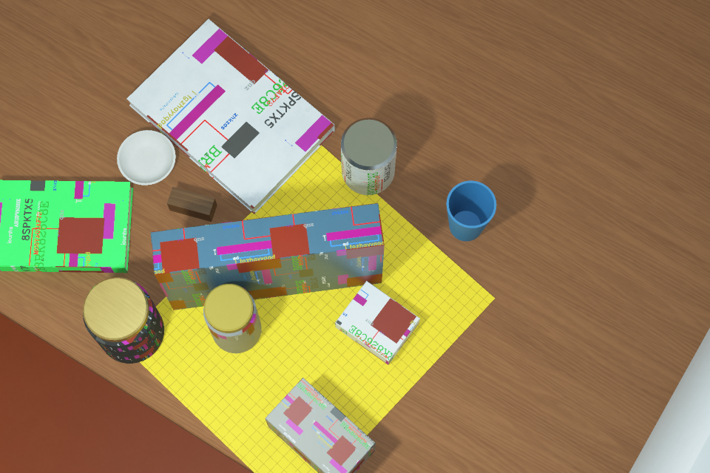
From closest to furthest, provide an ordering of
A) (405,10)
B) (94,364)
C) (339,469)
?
(339,469), (94,364), (405,10)

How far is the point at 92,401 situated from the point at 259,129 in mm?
896

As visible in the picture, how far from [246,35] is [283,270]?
0.41 metres

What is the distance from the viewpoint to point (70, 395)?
2.55 metres

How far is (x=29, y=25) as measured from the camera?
1.95m

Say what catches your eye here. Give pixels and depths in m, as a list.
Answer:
- bowl (146, 157): 1.885 m

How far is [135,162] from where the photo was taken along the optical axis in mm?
1883

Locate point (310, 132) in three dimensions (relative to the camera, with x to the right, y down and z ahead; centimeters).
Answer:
(-6.2, -14.4, 187.1)

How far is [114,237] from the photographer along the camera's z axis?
182.7cm

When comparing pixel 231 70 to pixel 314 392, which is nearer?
pixel 314 392

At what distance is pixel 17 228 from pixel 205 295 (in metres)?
0.28

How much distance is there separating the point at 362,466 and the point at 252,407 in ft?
0.54

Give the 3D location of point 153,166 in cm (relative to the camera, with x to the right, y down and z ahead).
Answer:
(-28.1, -9.7, 188.1)

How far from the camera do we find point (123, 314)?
5.520 feet

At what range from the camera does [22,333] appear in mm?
2588

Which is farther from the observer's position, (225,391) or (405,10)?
(405,10)

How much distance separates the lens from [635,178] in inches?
73.99

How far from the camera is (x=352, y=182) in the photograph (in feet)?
6.02
